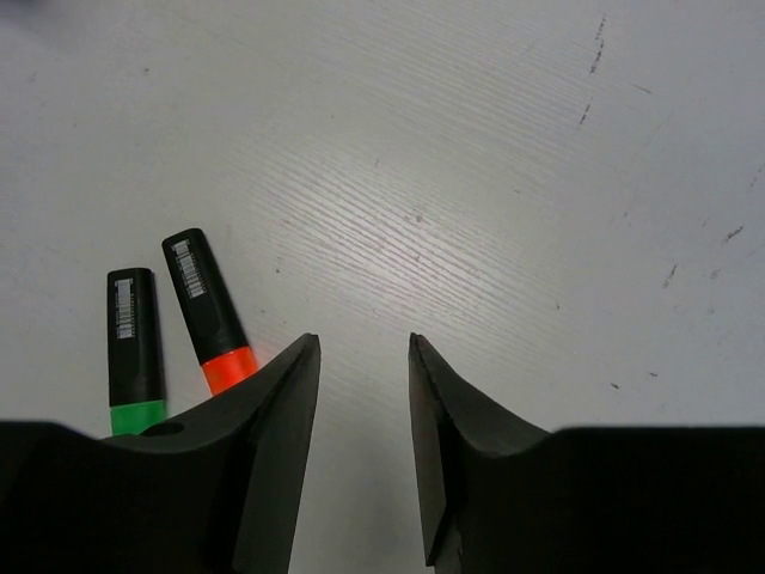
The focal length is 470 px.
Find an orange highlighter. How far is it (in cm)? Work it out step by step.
Position in the image: (221, 347)
Endpoints: (185, 318), (231, 299)
Apparent size = sqrt((231 - 185)^2 + (318 - 299)^2) = 50 px
Real size: about 2.6 cm
Depth = focal length * real size / apparent size = 470 * 2.6 / 50 = 24.4 cm
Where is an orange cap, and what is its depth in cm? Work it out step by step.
Position in the image: (232, 367)
Endpoints: (207, 380), (254, 357)
Apparent size = sqrt((254 - 207)^2 + (380 - 357)^2) = 52 px
Real size: about 2.7 cm
Depth = focal length * real size / apparent size = 470 * 2.7 / 52 = 24.4 cm
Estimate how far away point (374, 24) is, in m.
0.281
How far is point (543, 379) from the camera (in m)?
0.252
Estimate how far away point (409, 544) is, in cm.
24.3
